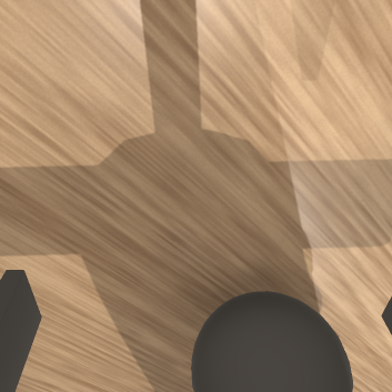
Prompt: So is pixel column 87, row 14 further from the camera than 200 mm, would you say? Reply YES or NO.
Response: NO

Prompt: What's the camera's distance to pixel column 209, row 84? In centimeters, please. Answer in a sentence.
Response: The range from the camera to pixel column 209, row 84 is 12.7 cm.

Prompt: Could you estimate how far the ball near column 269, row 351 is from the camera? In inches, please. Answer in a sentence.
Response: The z-distance from the camera to the ball near column 269, row 351 is 5.6 in.

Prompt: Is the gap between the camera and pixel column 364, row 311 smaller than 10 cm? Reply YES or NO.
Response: NO

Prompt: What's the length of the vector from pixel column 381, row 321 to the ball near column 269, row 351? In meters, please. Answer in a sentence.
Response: As the crow flies, pixel column 381, row 321 to the ball near column 269, row 351 is 0.110 m.

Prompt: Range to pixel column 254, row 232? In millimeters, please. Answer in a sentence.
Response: The camera is separated from pixel column 254, row 232 by 169 mm.

